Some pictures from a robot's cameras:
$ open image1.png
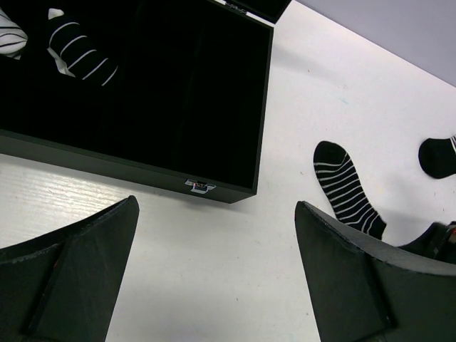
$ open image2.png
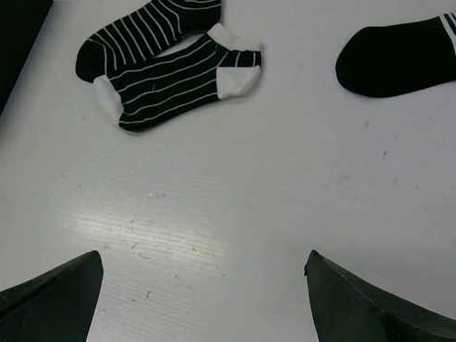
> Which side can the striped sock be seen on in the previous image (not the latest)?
left
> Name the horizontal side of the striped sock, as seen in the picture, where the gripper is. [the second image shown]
right
